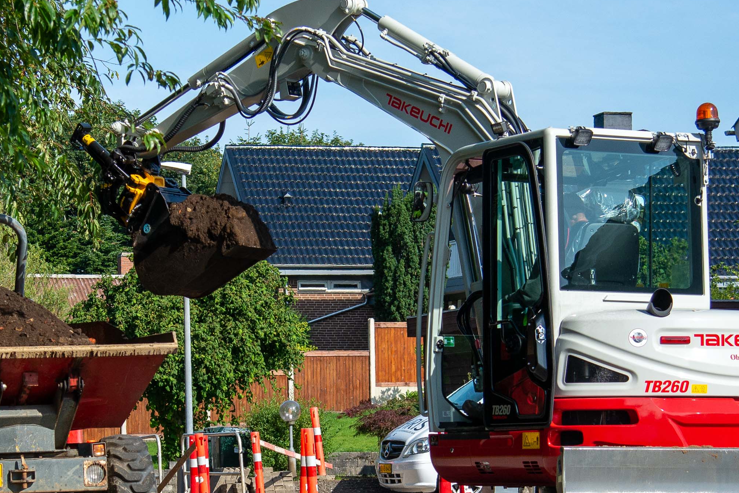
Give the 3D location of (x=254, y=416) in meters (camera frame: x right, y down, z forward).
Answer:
(-2.77, 4.11, 38.66)

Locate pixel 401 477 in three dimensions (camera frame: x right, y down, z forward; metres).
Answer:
(0.50, 3.51, 24.47)

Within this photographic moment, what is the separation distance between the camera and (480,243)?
11754 mm

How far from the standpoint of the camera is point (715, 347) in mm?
10765

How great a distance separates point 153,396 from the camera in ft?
110

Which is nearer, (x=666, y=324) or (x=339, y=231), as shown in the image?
(x=666, y=324)

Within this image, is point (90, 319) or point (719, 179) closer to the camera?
point (90, 319)

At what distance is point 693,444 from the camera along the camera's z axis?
1069 centimetres

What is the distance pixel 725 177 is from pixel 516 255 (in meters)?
41.9

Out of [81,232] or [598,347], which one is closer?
[598,347]

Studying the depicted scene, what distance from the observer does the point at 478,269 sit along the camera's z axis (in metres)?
11.8

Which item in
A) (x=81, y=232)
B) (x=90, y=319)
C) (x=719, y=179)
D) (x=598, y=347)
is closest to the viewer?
(x=598, y=347)

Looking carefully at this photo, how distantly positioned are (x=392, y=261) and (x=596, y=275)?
1586 inches

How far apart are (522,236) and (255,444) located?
13057 mm

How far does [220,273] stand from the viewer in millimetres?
12163

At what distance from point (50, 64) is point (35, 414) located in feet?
14.4

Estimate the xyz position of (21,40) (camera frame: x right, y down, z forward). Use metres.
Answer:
(-1.76, -1.05, 8.16)

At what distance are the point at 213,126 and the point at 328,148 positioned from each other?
161ft

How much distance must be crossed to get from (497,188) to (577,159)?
1.99 ft

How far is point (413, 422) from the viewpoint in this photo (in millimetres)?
24849

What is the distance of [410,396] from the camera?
137 feet

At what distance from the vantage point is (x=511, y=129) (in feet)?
41.4

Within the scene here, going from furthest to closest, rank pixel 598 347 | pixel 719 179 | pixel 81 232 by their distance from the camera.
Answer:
pixel 719 179, pixel 81 232, pixel 598 347
